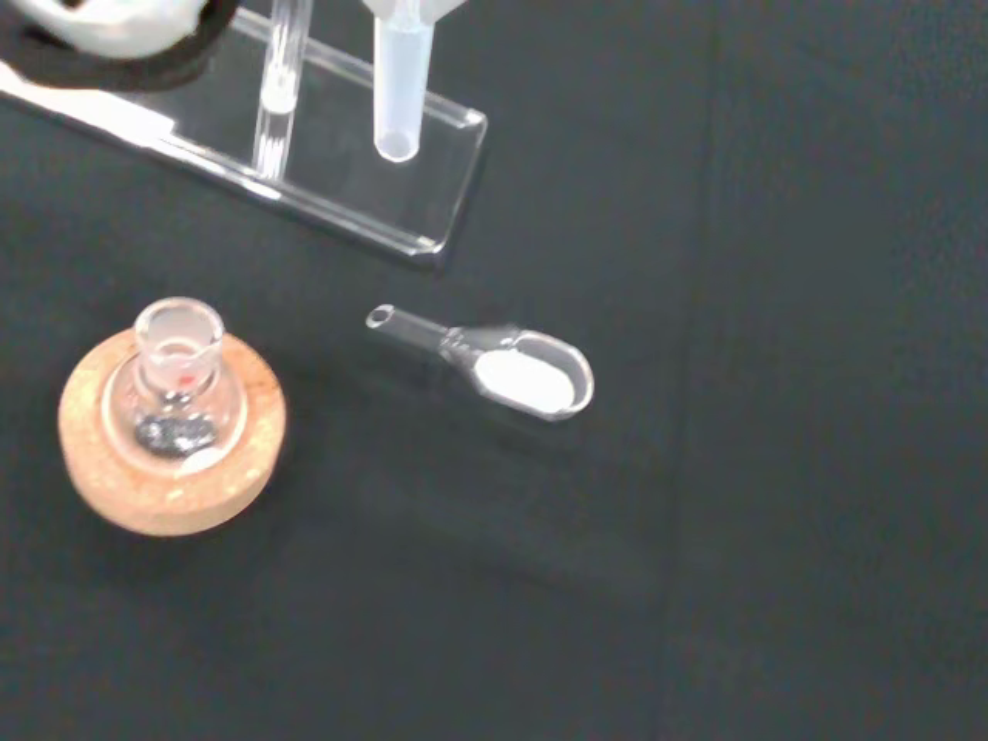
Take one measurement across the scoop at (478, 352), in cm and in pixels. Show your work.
True span ≈ 10.7 cm
Endpoints: (370, 313), (592, 394)
Apparent span = sqrt((592 - 370)^2 + (394 - 313)^2) = 236 px
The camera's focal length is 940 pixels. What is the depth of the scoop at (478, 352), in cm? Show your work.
Distance from the camera = focal length * true span / apparent span = 940 * 10.7 / 236 = 42.6 cm
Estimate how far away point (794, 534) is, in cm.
45.5
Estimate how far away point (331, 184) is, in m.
0.457
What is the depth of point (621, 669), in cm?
39.6
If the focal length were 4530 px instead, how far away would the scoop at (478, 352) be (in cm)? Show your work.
Distance from the camera = focal length * true span / apparent span = 4530 * 10.7 / 236 = 205.4 cm
